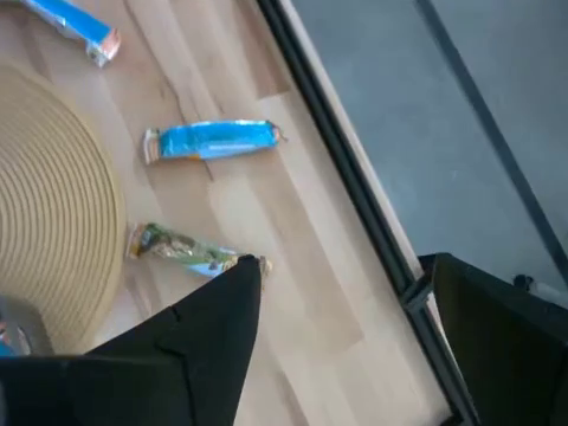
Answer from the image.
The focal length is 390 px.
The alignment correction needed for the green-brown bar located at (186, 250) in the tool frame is 12.8 centimetres to the left and 9.7 centimetres down.
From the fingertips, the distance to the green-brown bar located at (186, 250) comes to 26.5 centimetres.
